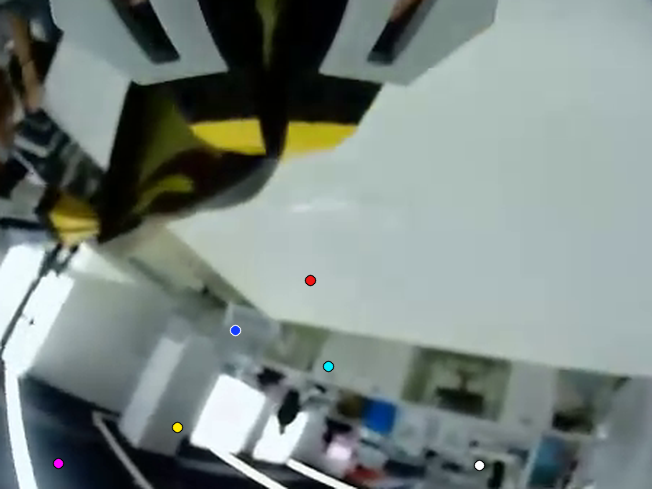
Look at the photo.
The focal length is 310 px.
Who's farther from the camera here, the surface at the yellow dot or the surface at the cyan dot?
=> It's the surface at the yellow dot.
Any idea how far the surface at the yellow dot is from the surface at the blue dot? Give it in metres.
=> Approximately 2.65 m.
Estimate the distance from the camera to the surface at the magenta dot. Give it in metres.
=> I'd say 1.78 m.
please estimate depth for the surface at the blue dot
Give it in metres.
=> Roughly 2.43 m from the viewpoint.
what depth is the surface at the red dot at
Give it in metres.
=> Approximately 0.84 m.
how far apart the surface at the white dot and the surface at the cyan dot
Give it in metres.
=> Close to 3.96 m.
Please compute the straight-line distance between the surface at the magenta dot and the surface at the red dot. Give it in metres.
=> About 3.82 m.
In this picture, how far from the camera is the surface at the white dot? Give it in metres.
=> The camera is 3.72 m from the surface at the white dot.
